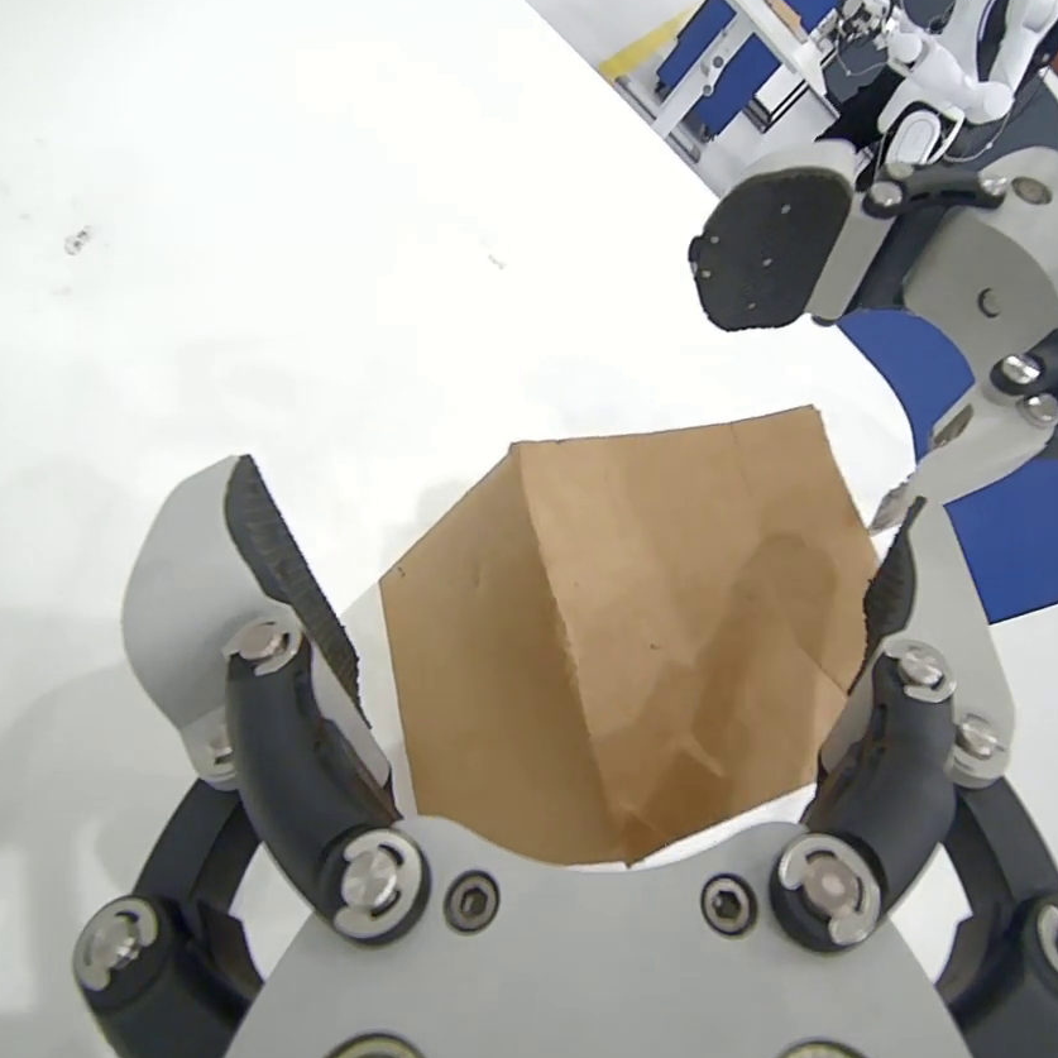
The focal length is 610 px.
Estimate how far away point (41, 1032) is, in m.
0.095
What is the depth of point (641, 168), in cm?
44.7
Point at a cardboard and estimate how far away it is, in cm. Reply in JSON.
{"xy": [627, 635], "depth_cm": 11.5}
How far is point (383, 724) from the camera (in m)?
0.158
